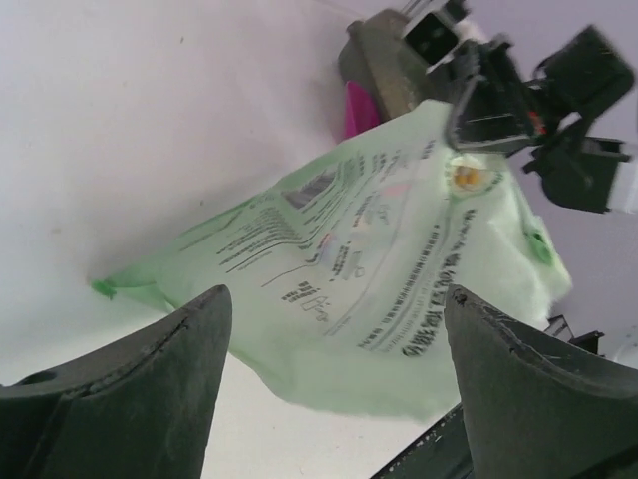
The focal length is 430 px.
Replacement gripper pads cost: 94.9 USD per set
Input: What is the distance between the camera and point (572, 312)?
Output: 804 mm
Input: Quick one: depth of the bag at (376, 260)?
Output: 277 mm
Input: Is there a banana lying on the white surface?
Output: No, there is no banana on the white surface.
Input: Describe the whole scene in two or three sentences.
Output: A crumpled pale green plastic package with printed text lies across a white surface, seen from above between two dark gripper fingers. Black mechanical parts, blurred in places, reach in at the upper right near the package. A small bright pink item and a dull grey-brown object sit behind it.
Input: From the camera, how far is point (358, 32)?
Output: 664 mm
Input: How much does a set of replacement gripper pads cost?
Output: A set of replacement gripper pads costs 94.9 USD.
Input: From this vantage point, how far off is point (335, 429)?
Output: 397 mm
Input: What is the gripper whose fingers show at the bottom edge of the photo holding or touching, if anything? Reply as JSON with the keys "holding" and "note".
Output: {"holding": null, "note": "The two dark fingers are apart and nothing is clearly gripped between them; a pale green package lies beyond them."}
